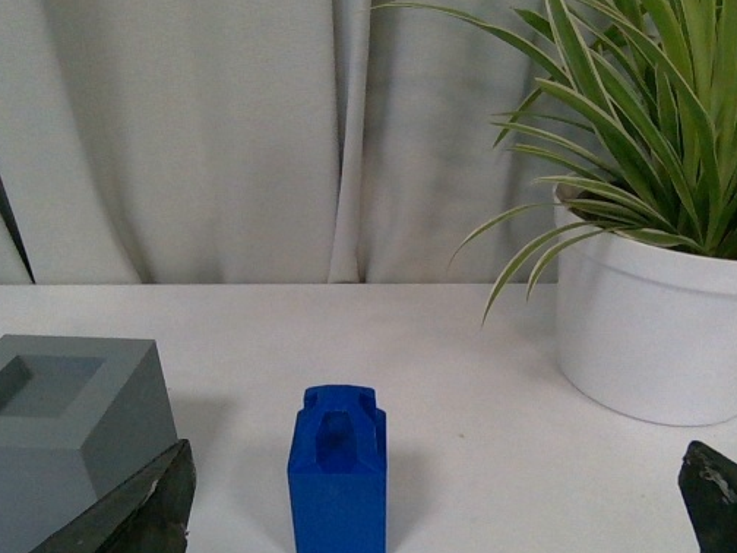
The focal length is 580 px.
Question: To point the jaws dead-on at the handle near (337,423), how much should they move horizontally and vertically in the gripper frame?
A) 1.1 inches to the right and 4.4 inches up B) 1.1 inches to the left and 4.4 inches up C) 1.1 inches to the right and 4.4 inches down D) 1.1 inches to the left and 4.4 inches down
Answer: D)

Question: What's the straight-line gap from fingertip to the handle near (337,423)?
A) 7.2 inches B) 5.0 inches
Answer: A)

